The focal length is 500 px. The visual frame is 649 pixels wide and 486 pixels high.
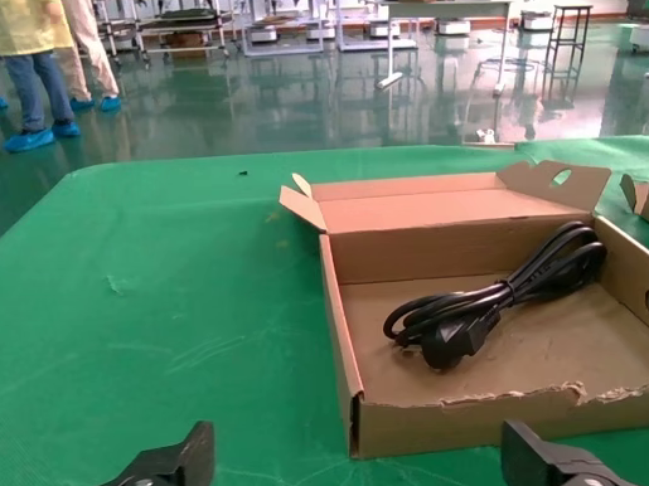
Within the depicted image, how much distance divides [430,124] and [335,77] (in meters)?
1.33

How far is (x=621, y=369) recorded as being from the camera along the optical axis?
339 millimetres

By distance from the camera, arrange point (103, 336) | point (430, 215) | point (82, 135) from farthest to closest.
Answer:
1. point (82, 135)
2. point (430, 215)
3. point (103, 336)

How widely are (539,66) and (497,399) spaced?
4.22m

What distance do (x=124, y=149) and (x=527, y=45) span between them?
3640 mm

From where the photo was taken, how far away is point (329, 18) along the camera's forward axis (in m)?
4.57

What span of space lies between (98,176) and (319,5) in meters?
4.35

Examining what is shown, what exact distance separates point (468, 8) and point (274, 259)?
258.6cm

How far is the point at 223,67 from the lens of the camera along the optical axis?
4336 millimetres

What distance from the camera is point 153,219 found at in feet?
1.92

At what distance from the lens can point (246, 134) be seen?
279.6cm

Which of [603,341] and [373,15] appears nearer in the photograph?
[603,341]

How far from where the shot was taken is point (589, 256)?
0.41 m

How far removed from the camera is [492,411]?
0.889 ft

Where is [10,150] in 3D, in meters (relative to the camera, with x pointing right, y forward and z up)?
(-1.763, 2.758, 0.520)

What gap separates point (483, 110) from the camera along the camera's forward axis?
300.0cm

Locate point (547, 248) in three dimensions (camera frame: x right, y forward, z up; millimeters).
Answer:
(187, 412, -5)

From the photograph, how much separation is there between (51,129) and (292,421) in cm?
307.9

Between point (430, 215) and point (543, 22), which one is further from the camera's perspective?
point (543, 22)

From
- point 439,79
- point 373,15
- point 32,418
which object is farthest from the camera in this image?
point 373,15

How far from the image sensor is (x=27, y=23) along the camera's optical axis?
96.36 inches

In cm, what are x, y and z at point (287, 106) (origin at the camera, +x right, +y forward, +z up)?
(-24.0, 324.0, 90.0)
